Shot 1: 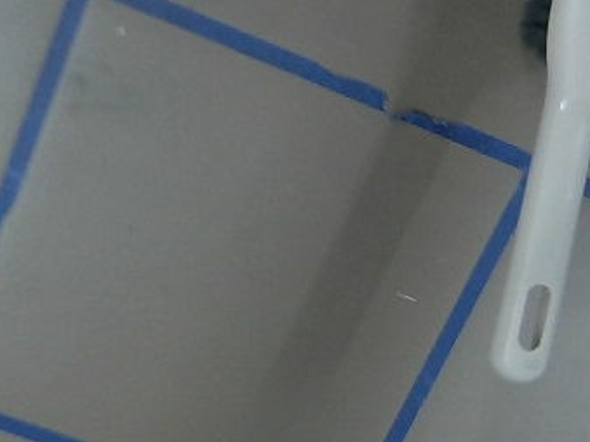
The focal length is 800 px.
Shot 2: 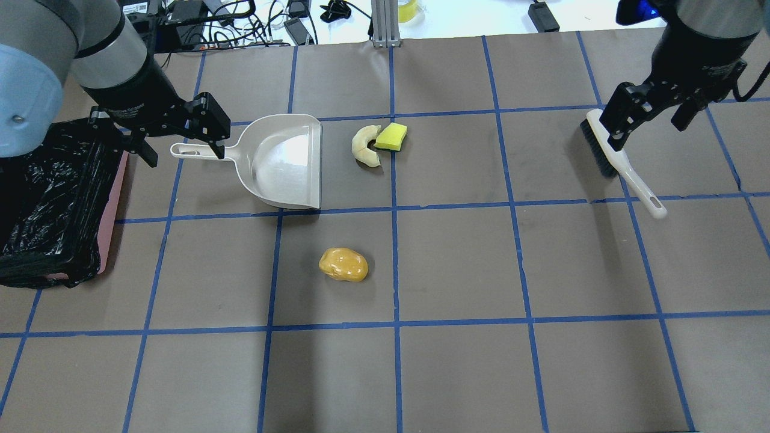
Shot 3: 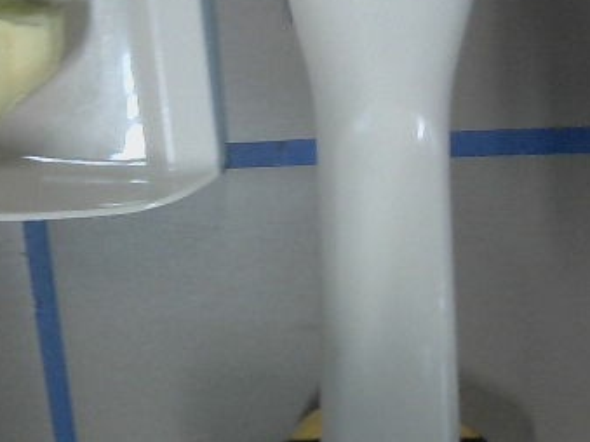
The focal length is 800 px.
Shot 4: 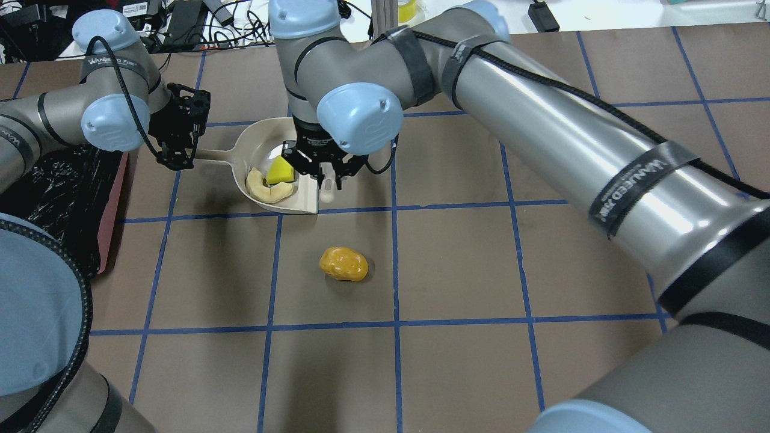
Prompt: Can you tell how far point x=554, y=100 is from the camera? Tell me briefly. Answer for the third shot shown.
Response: Looks like 29.0 cm.

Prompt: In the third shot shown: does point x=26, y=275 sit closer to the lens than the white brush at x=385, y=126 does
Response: No.

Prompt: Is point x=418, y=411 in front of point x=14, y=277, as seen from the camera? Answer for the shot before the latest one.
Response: Yes.

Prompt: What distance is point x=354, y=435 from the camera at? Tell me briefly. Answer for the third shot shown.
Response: Around 13.8 cm.

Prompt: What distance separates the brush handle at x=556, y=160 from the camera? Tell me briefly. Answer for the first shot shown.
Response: Estimated at 34.7 cm.

